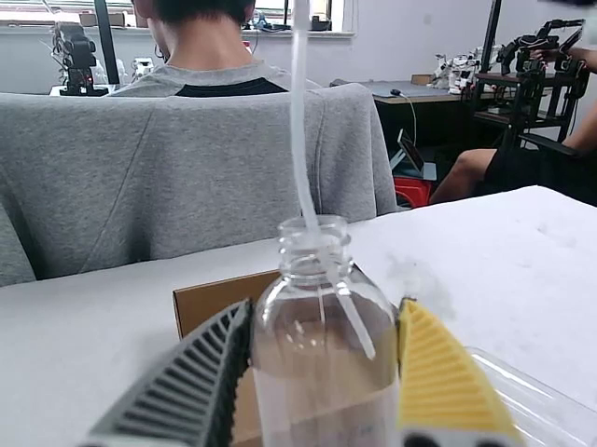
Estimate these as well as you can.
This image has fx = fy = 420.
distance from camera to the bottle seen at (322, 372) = 11.3 cm
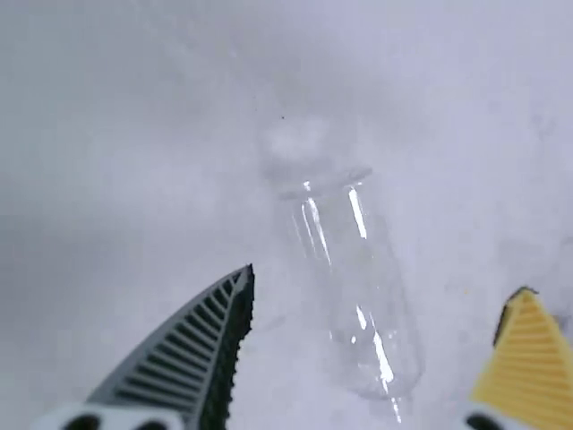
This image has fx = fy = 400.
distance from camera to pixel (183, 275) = 18.5 cm
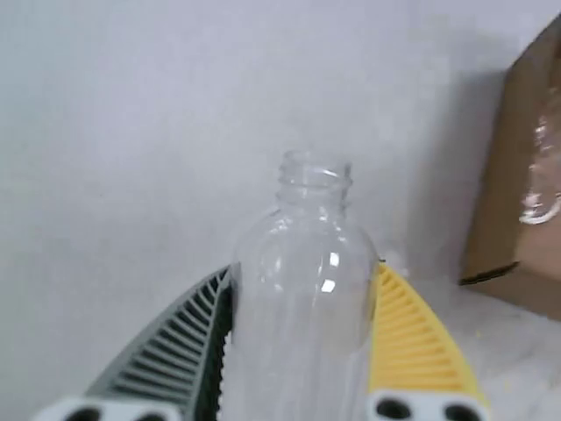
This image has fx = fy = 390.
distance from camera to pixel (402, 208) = 23.1 cm
